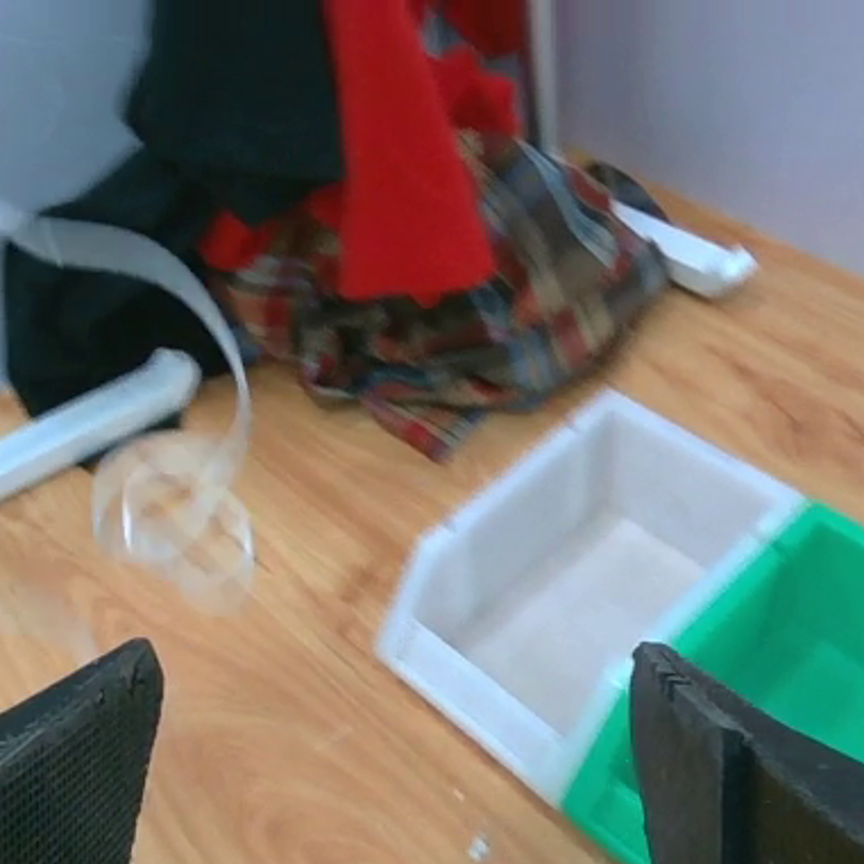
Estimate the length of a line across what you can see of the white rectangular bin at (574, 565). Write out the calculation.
Actual size ≈ 18.5 cm
Edges: (450, 718), (687, 431)
Size in pixels = √((687 - 450)² + (718 - 431)²) = 372 px
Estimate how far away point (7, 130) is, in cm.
63.2
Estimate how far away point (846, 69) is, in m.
0.608
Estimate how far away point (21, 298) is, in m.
0.604
